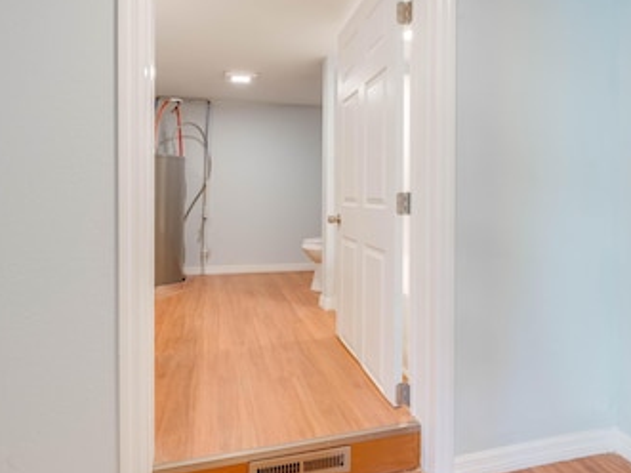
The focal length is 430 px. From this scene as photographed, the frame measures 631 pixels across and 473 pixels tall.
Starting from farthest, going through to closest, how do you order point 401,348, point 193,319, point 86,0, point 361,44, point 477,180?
1. point 193,319
2. point 361,44
3. point 401,348
4. point 477,180
5. point 86,0

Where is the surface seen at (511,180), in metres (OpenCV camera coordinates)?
(0.71, -0.21, 1.48)

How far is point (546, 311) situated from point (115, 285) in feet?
4.72

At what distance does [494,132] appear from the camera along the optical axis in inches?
57.1

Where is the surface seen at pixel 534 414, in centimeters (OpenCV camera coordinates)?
(81, 64, 159)

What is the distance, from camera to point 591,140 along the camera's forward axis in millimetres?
1535

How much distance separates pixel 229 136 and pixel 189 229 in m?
1.15

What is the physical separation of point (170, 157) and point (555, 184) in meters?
3.55

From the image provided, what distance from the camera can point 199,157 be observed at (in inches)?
193

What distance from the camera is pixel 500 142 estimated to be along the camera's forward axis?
1.46 meters

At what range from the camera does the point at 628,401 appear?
161 centimetres

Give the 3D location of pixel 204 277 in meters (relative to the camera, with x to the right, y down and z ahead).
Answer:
(-1.18, 0.41, 4.91)

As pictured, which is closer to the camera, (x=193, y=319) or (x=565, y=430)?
(x=565, y=430)

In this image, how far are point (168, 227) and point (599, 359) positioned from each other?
3.72 meters

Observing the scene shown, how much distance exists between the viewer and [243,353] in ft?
8.23

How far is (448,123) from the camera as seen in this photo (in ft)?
4.61

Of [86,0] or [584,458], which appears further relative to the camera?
[584,458]

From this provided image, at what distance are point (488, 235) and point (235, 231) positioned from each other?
391 centimetres

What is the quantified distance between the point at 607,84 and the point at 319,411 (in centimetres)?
169

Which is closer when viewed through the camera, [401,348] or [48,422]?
[48,422]

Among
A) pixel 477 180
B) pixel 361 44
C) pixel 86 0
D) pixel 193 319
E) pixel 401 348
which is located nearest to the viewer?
pixel 86 0

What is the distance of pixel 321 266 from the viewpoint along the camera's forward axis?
3.91m

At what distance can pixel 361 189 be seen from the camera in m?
2.11
